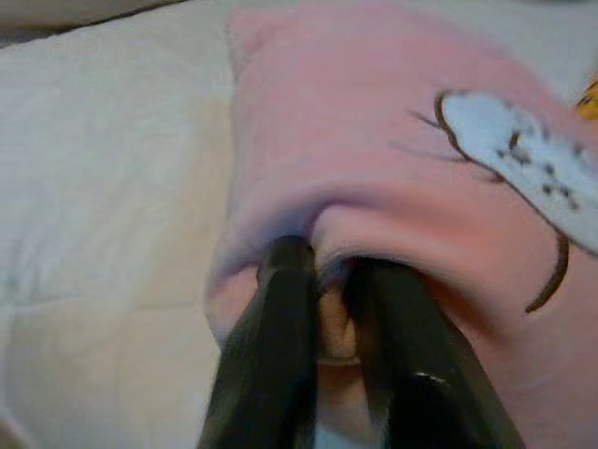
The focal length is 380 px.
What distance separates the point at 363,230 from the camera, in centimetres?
8.0 cm

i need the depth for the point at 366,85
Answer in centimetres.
15.8 cm

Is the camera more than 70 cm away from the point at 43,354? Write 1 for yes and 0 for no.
0

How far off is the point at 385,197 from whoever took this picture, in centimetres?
8.6 cm

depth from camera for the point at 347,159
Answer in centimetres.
10.4 cm

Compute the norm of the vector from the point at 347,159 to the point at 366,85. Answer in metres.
0.069 m

